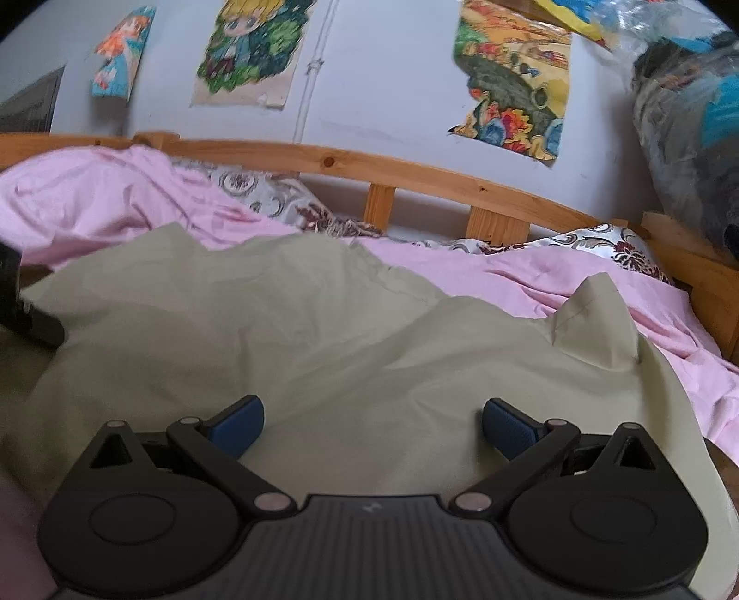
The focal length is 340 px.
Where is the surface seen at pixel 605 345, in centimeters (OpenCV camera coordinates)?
(20.8, 2.1, 25.6)

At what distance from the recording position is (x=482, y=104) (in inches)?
22.49

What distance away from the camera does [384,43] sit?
0.544 m

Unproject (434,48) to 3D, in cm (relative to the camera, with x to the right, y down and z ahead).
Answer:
(12.6, -57.0, 53.7)

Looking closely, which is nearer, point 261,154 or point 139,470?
point 139,470

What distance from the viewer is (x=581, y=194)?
603mm

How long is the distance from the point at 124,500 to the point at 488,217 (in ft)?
2.102

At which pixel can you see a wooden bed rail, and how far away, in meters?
(415,175), 0.577 meters

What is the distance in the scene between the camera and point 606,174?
0.577 meters

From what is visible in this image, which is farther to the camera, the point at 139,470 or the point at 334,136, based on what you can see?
the point at 334,136

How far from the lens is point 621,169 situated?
564 mm

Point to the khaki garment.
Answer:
(276,333)

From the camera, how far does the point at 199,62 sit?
0.570 meters

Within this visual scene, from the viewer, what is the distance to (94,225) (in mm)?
281

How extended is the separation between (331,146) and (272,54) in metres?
0.280

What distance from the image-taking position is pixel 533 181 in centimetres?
61.2

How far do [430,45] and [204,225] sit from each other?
57.7 cm

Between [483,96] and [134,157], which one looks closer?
[134,157]

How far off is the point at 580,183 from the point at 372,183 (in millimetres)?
447
